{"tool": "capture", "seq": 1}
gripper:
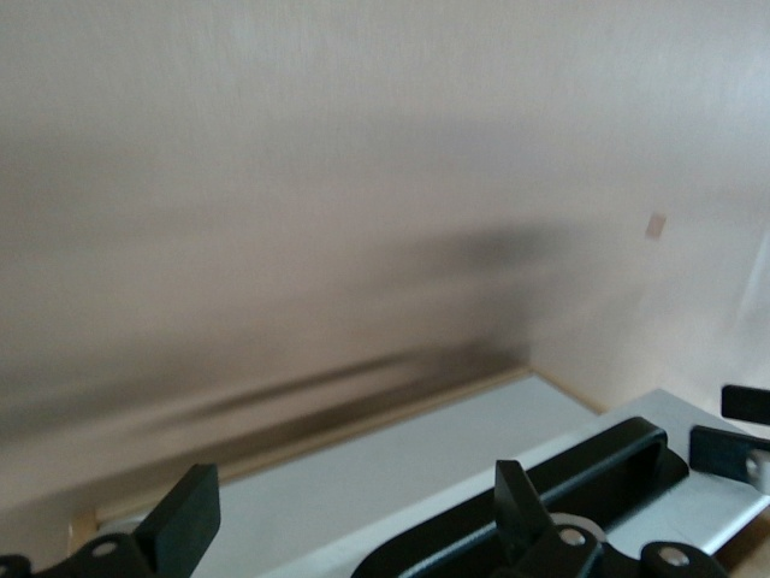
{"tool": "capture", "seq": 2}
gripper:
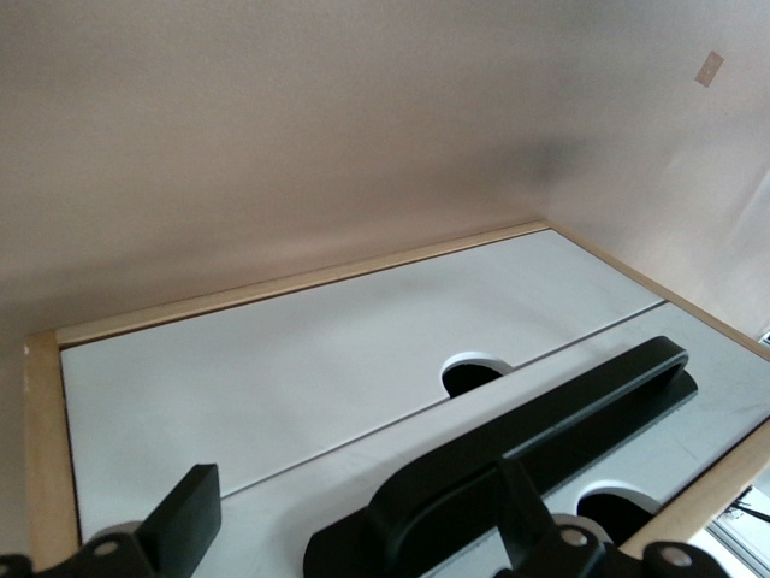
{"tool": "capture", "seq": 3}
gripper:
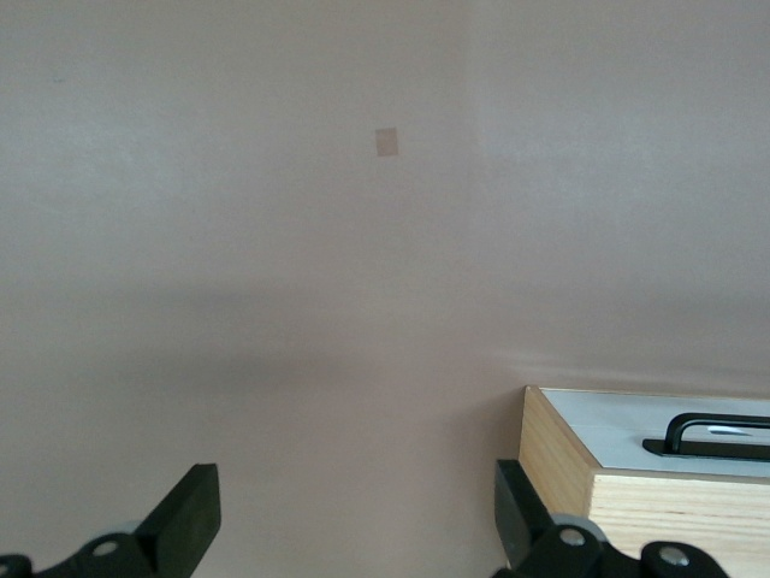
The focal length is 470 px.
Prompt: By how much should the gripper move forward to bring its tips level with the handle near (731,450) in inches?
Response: around 9.2 inches

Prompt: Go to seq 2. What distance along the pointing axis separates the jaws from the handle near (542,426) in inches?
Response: around 0.5 inches

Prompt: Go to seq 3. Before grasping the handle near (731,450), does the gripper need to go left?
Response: no

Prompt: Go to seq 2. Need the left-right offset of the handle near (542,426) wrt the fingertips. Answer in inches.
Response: right 2.7 inches

